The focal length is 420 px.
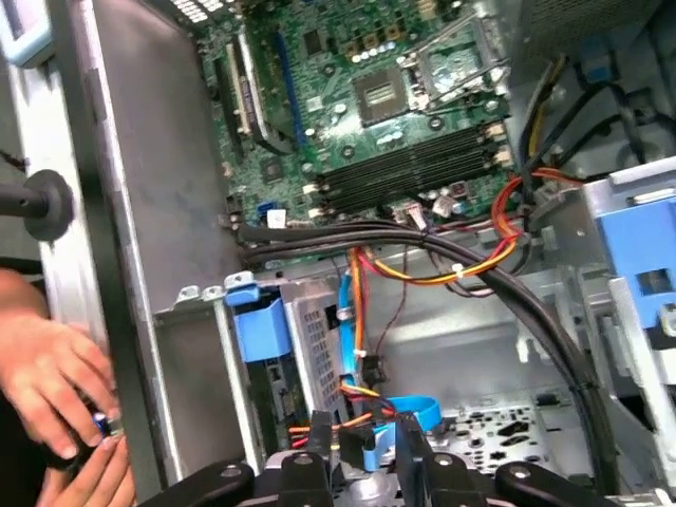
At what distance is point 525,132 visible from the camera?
11.82 inches

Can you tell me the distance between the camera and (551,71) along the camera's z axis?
29.3cm

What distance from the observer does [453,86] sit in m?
0.323

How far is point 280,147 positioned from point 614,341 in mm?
255

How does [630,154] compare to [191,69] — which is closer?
[630,154]

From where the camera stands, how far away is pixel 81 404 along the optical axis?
1.323 ft

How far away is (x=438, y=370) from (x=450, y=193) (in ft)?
0.475

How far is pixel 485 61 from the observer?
314mm

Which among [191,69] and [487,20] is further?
[191,69]

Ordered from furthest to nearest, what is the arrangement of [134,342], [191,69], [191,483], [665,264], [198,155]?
[191,69]
[198,155]
[134,342]
[665,264]
[191,483]

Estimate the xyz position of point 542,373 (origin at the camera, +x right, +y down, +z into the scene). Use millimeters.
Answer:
(158, 89, 320)

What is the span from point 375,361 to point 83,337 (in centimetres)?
32.8

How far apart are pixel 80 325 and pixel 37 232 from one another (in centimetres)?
12.3

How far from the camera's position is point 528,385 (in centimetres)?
32.4

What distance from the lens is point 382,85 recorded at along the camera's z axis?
34.4cm

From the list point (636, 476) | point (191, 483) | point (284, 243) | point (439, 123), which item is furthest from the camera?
point (439, 123)

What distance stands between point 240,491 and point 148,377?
15.4 centimetres

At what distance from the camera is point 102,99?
24.3cm

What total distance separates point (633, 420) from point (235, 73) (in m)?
0.376

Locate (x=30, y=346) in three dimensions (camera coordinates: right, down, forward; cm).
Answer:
(-31.9, 9.2, 42.8)

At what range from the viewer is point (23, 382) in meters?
0.401

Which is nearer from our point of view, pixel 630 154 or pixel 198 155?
pixel 630 154

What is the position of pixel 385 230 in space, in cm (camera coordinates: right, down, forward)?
(3.1, -1.8, 28.1)
